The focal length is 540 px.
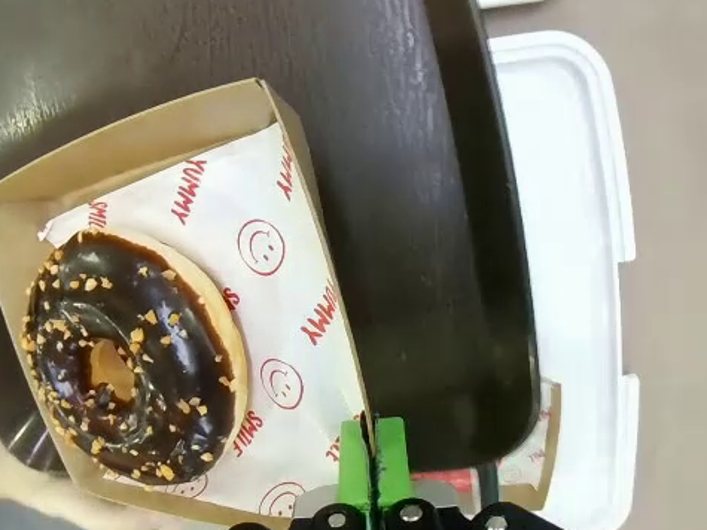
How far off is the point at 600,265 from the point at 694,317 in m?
0.112

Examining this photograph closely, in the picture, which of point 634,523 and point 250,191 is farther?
point 634,523

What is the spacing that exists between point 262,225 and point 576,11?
347 mm

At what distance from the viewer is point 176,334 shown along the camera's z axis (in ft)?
0.504

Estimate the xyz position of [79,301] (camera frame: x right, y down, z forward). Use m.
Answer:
(-0.089, 0.011, 0.160)

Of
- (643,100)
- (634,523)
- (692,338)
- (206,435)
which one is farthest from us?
(634,523)

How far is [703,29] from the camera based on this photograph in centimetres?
35.5

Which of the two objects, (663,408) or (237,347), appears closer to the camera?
(237,347)

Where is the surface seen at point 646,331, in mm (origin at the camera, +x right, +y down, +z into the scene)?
(256, 54, 419)

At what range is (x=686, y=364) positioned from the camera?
0.419 m

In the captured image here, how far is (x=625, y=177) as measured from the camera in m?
0.371

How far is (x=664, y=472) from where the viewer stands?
0.445m

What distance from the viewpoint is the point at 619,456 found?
0.423m

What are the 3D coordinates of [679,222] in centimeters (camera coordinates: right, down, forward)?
(27.3, -3.9, 39.5)

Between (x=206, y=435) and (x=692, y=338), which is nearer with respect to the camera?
(x=206, y=435)

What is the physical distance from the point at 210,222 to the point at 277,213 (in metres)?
0.024

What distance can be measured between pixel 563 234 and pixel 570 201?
27mm

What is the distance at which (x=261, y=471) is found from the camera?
0.590 feet

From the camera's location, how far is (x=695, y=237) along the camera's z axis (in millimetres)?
395

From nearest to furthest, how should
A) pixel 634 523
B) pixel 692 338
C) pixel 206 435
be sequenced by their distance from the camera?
pixel 206 435 → pixel 692 338 → pixel 634 523

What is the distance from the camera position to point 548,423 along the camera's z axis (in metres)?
0.436

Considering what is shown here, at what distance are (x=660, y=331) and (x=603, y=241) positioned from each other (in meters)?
0.104

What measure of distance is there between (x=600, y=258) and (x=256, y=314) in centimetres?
32.8
